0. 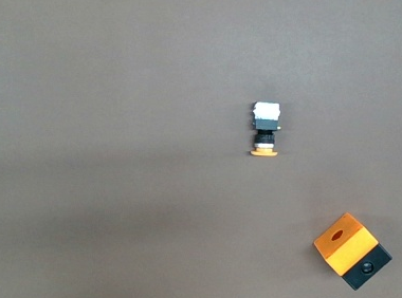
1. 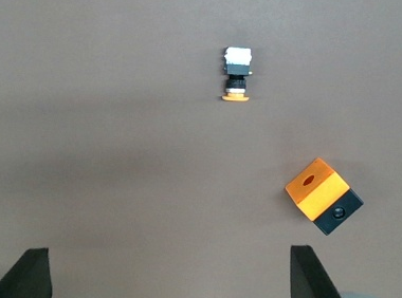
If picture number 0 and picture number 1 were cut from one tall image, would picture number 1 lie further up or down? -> Down.
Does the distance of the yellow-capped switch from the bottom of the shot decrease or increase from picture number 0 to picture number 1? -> Increase.
